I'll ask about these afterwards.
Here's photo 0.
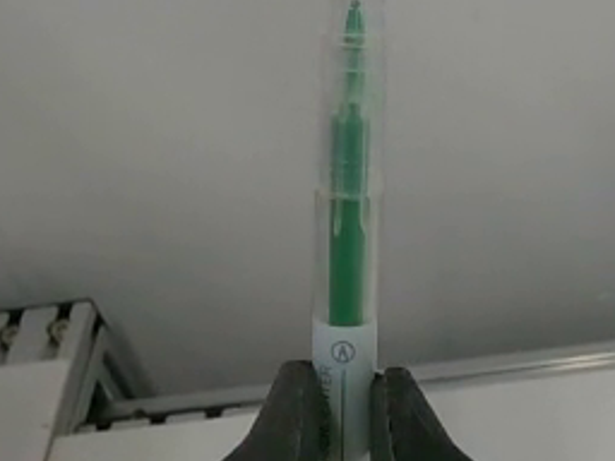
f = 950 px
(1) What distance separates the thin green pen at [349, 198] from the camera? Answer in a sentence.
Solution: I'd estimate 13.3 cm.
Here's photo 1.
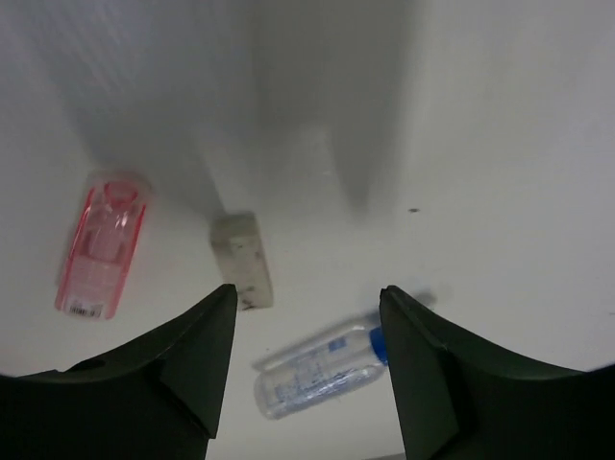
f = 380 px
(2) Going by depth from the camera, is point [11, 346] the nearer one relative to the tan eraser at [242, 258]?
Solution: No
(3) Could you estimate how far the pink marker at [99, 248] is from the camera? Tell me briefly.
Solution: Approximately 15.3 cm.
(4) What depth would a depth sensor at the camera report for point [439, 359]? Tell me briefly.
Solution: 8.0 cm or so.
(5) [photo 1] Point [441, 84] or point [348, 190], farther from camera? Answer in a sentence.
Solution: That would be point [348, 190].
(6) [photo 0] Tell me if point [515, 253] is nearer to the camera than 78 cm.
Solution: Yes
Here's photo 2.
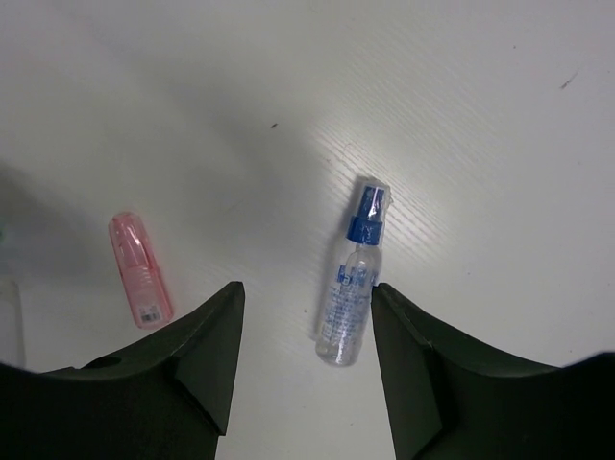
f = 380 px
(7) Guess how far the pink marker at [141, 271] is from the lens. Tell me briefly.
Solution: Roughly 26.3 cm.
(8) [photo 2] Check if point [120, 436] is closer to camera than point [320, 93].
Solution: Yes
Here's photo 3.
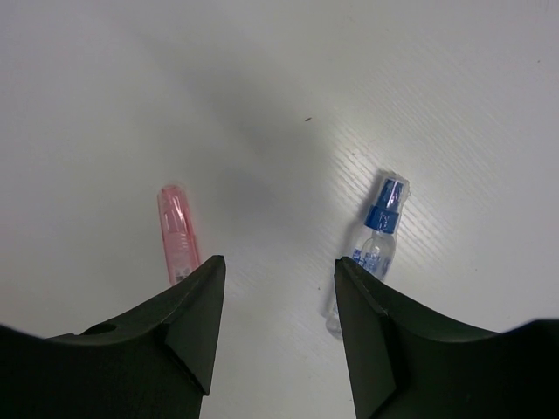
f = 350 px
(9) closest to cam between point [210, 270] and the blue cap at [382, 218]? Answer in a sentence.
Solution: I'd say point [210, 270].
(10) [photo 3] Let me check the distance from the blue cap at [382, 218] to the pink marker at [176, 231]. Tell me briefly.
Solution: Around 15.9 cm, point to point.
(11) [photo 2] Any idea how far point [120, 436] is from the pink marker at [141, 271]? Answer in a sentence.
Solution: They're about 22.6 cm apart.
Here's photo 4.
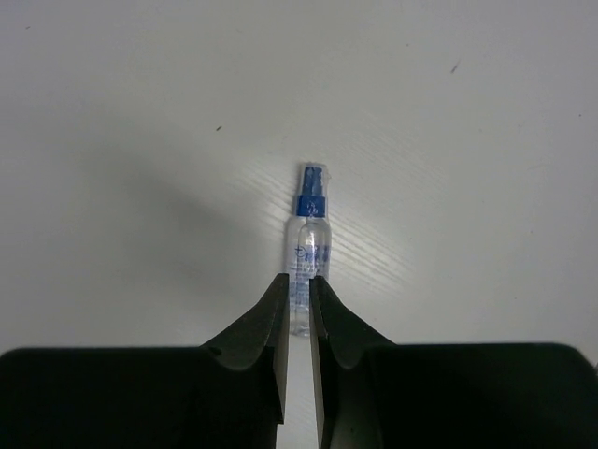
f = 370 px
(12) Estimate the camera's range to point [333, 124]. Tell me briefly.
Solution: Estimated at 29.5 cm.
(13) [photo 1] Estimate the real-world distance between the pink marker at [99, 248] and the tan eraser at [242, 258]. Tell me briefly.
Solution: Close to 5.8 cm.
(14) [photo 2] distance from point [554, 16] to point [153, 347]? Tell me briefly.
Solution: About 30.3 cm apart.
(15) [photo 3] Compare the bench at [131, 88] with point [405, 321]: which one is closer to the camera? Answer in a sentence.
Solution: Point [405, 321] sits closer.
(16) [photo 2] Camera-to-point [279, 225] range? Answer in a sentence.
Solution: The camera is 26.9 cm from point [279, 225].
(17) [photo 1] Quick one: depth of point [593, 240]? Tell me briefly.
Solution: 20.2 cm from the camera.
